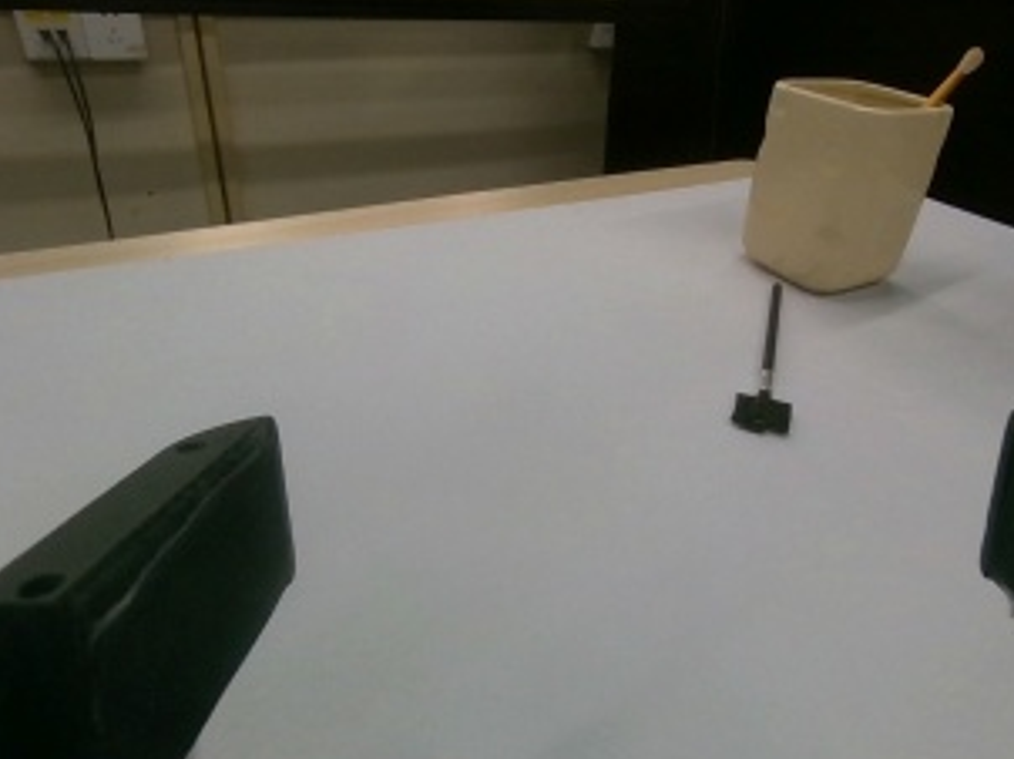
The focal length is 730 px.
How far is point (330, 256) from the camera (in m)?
0.425
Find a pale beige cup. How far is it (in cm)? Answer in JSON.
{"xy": [854, 142], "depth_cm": 39.1}
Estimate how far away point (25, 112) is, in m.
1.167
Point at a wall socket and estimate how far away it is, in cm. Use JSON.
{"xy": [105, 35], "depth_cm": 118.3}
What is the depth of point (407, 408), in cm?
30.5
